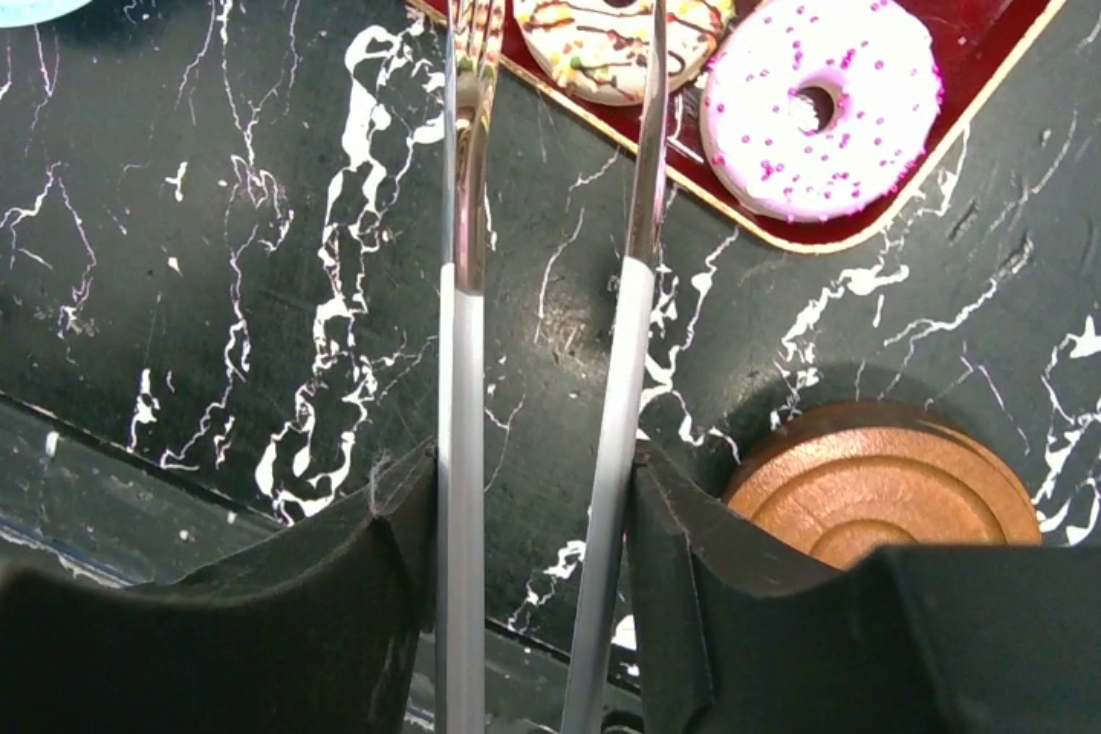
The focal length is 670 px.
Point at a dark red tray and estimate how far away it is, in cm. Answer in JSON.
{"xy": [985, 31], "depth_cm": 20.5}
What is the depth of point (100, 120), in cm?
26.7
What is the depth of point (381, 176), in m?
0.255
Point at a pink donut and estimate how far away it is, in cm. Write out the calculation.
Location: (823, 60)
Edge pixels: (701, 110), (939, 110)
Apparent size = 939 - 701 = 238 px
True size ≈ 6.8 cm
Distance = focal length × true size / apparent size = 670 × 6.8 / 238 = 19.1 cm
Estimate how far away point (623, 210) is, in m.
0.243
